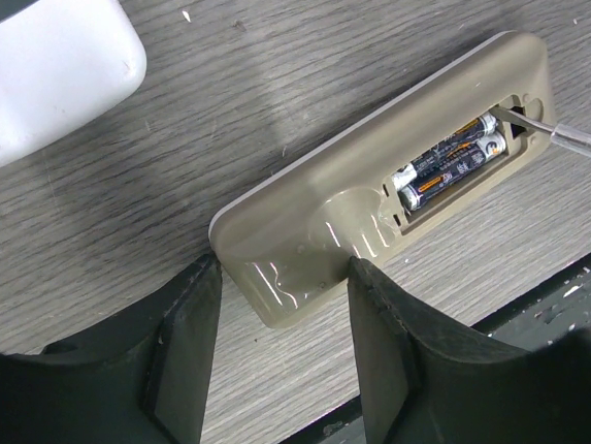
If a torch held at the camera lights two identical objects, which ends up lit more weakly, the white remote or the battery @ x=465, y=161?
Answer:
the battery
To carry the battery @ x=465, y=161 over to the white remote, should the arm head toward the left side of the frame?
Answer:
yes
Reading the photo row by row from the top, which of the white remote or the battery @ x=465, y=161 would you reach first?
Answer:
the white remote
Which way could the battery @ x=465, y=161 slide in the image and risk hitting the white remote, left or right?
Answer:
left
If both were the same real size, which would look bigger in the photo: the battery @ x=465, y=161 or the white remote?
Answer:
the white remote
